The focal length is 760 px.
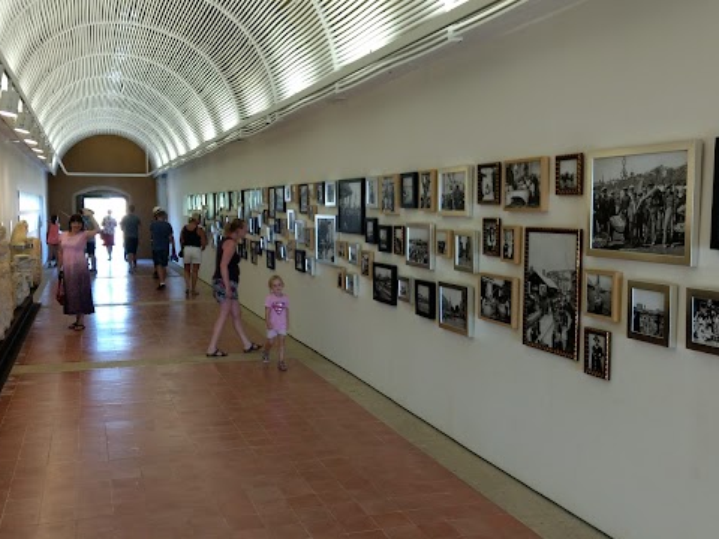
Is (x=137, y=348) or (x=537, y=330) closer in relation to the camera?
(x=537, y=330)

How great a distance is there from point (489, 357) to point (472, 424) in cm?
70

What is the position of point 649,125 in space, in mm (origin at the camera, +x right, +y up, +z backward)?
(1727, 862, -4565)

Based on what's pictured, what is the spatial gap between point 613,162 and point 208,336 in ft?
30.1

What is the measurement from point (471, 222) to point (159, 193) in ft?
97.2

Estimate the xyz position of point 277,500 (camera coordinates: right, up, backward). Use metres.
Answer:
(-0.62, -1.75, -5.69)

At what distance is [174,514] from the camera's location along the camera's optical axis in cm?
541

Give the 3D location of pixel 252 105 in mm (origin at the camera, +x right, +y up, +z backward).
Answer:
(-2005, 3068, -14095)

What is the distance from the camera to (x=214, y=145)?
1689cm

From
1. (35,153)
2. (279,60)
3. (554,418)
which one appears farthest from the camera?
(35,153)

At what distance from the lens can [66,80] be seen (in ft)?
60.3

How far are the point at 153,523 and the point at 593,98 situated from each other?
4184 millimetres

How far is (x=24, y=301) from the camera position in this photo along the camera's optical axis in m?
14.4

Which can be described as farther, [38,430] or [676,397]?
[38,430]

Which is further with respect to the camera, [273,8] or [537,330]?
[273,8]

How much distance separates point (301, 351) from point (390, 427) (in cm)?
411

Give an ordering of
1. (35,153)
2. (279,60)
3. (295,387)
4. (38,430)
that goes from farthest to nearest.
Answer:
(35,153) > (279,60) > (295,387) > (38,430)

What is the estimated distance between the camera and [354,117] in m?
9.56

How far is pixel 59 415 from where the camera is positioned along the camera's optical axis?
7.89 m

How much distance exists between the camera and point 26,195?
21.0 metres

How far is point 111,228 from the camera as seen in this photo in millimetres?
29874

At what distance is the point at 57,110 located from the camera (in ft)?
69.7

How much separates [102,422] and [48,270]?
65.1 feet
